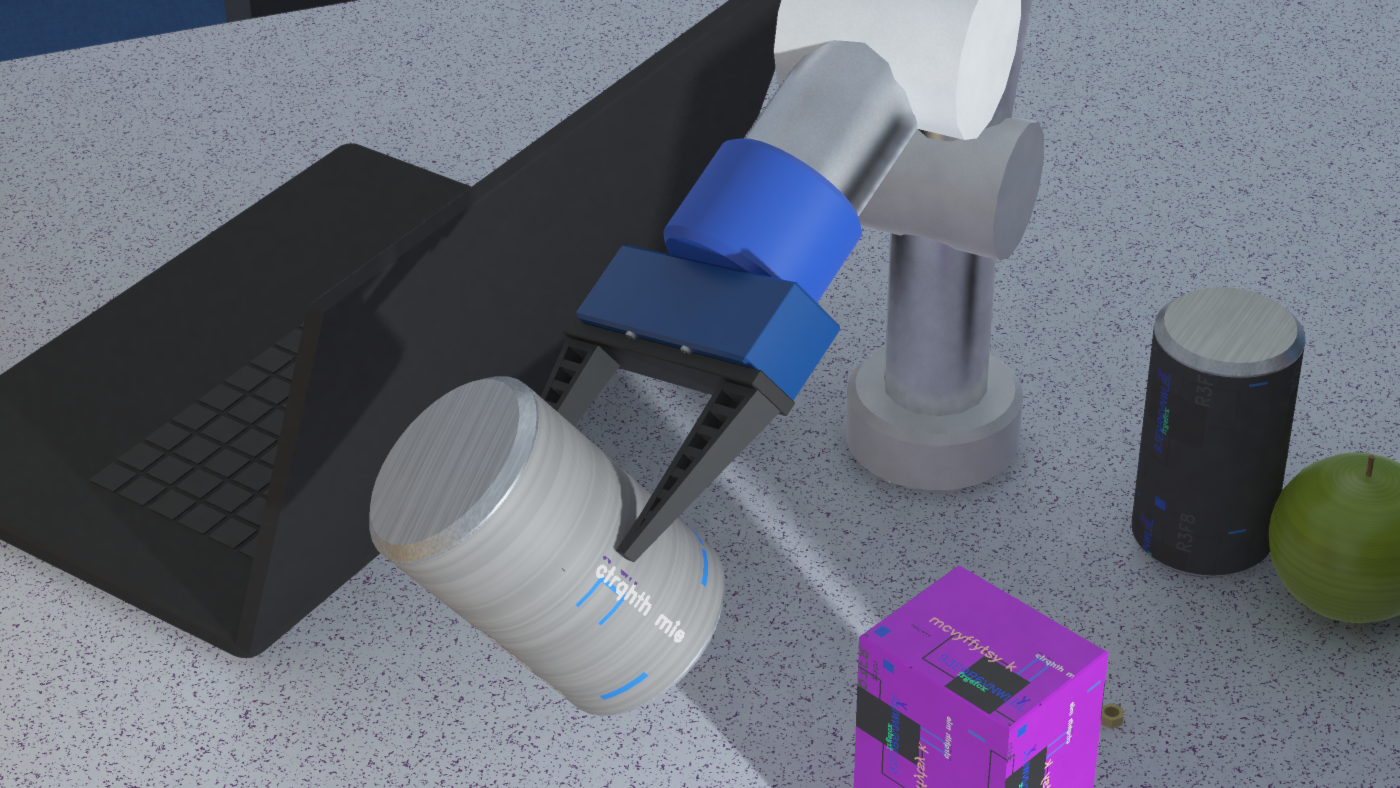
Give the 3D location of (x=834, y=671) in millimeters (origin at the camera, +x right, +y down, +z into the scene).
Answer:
(59, 122, 1180)

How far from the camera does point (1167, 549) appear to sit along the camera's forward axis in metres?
1.222

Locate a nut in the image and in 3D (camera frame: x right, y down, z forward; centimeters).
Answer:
(1113, 712), at (17.8, 13.7, 115.4)

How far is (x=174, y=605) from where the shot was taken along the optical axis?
1200 mm

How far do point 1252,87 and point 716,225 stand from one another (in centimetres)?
74.6

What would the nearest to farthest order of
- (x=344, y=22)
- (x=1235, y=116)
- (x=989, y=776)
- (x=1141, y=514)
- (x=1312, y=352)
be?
(x=989, y=776) → (x=1141, y=514) → (x=1312, y=352) → (x=1235, y=116) → (x=344, y=22)

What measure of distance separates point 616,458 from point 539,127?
1.040 ft

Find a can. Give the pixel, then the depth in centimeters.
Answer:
[544,547], 87.5 centimeters

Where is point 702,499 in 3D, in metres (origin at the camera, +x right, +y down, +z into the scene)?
(0.001, 0.050, 1.277)

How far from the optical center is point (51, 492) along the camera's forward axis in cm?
126.6

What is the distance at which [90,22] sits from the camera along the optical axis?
345.2 centimetres

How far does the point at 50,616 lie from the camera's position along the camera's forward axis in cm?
121.3

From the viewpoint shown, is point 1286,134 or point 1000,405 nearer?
point 1000,405

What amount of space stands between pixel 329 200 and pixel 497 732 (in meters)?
0.424

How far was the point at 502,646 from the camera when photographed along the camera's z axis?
0.913 meters

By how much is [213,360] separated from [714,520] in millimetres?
278

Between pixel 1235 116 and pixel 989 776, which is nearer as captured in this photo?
pixel 989 776

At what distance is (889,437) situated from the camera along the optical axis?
126.5 centimetres

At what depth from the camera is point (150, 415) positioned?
51.74 inches
